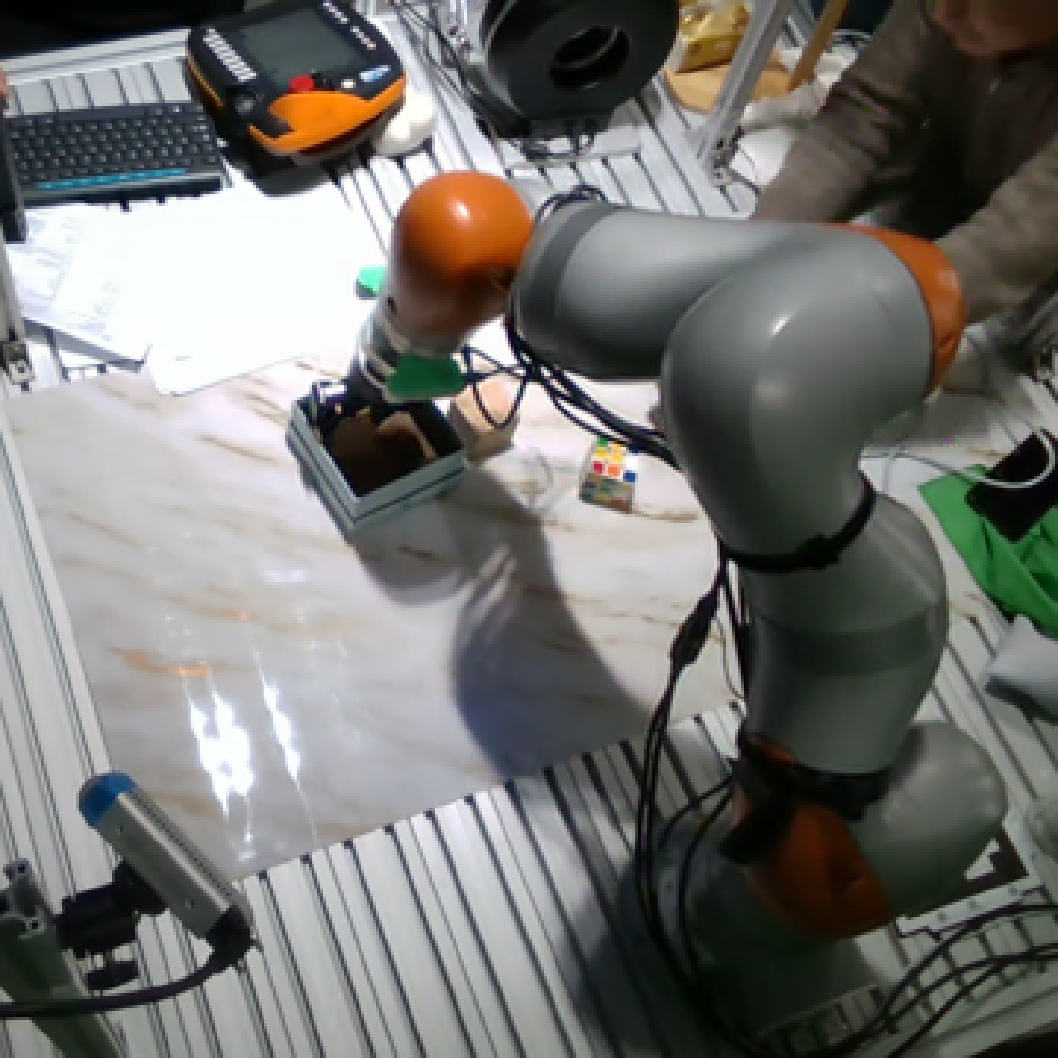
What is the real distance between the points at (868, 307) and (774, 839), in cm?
38.6
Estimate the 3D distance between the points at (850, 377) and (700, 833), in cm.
53.8
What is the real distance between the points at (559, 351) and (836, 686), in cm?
31.5
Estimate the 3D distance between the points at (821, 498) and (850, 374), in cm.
8.0
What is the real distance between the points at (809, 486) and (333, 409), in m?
0.702
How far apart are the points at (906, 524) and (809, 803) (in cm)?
20.9
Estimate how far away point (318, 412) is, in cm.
142.0
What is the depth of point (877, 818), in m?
0.938
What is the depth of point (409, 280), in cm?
116.1
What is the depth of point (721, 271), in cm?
93.5
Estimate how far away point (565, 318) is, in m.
0.988
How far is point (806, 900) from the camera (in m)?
0.958
